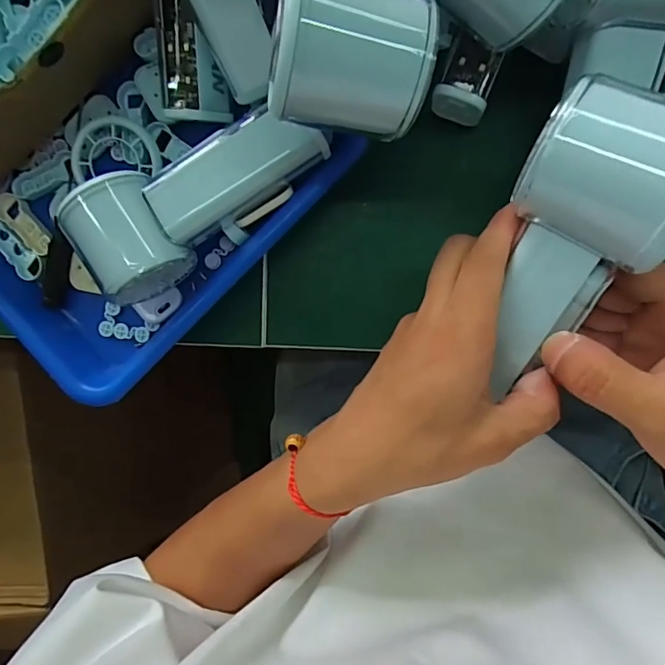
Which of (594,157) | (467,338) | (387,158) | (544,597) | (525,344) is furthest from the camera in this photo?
(387,158)

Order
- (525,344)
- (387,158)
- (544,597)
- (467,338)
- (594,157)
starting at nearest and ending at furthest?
1. (594,157)
2. (467,338)
3. (525,344)
4. (544,597)
5. (387,158)

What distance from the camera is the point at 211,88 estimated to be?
0.271 metres

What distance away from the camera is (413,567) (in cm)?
26.0

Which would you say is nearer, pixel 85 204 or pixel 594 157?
pixel 594 157

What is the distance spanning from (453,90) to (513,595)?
10.27 inches

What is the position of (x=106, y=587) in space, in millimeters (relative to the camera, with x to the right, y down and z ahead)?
(-113, 127, 239)

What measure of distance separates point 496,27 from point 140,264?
208 mm

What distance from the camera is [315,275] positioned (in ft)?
1.018

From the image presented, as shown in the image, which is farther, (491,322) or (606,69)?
(606,69)

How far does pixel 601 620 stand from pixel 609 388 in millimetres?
118

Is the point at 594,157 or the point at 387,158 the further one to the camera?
the point at 387,158

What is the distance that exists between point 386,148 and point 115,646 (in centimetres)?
29.8

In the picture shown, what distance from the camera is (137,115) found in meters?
0.305

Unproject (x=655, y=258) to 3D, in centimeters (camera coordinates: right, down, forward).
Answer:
(11.7, -2.7, 17.4)

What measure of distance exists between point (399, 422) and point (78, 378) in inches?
8.45

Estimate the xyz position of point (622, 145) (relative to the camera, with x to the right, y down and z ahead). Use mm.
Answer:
(97, -63, 161)

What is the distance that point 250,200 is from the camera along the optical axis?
27.5cm

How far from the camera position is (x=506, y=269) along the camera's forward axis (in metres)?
0.205

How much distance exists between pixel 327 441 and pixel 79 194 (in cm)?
18.5

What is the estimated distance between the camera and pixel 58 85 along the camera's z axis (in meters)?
0.276

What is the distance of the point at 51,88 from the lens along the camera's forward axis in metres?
0.273

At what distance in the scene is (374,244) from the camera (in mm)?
304
